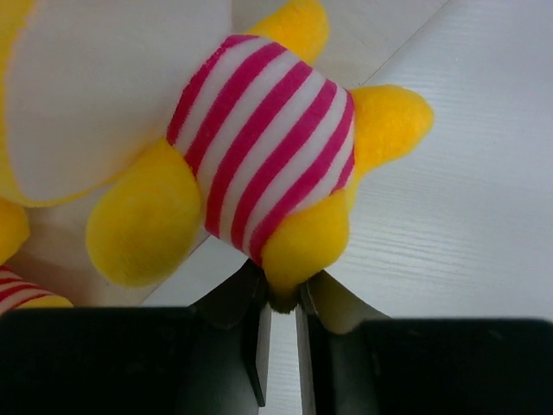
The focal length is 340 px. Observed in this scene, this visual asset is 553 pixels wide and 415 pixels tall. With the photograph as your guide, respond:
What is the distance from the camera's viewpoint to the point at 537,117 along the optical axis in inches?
9.47

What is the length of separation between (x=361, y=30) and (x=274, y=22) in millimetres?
79

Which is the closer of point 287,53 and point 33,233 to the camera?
point 287,53

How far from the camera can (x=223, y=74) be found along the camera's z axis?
0.316ft

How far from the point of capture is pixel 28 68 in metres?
0.072

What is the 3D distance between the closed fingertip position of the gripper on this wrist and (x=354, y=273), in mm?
114

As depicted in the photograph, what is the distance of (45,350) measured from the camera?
0.104 feet

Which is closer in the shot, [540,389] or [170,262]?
[540,389]

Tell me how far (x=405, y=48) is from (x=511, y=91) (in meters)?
0.082

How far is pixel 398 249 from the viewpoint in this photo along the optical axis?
0.244m

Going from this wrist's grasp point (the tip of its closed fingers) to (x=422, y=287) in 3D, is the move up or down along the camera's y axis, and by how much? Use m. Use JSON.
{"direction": "down", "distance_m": 0.038}

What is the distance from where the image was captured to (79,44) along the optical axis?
76mm

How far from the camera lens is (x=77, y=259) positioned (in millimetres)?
194

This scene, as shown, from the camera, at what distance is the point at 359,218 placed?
0.245 meters

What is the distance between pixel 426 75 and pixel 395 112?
15.5 centimetres

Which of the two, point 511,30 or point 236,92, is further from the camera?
point 511,30

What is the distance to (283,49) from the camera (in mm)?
105

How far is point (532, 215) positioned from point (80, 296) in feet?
0.998

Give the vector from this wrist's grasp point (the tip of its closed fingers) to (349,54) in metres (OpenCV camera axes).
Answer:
(0.037, -0.105, 0.038)

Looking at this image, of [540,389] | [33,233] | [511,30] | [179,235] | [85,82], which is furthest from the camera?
[511,30]

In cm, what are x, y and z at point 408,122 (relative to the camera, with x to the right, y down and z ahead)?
(4.5, -3.0, 11.9)

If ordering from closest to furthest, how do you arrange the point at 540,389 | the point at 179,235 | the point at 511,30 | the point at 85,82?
1. the point at 540,389
2. the point at 85,82
3. the point at 179,235
4. the point at 511,30

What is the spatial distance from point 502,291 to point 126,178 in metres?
0.259

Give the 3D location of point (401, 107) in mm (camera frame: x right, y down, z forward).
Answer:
(43, -36, 119)

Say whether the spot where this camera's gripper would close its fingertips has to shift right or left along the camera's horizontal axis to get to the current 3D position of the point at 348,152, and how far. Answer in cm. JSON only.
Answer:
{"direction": "right", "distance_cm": 2.1}

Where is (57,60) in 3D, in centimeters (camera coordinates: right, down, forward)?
(-5.0, -3.3, 7.5)
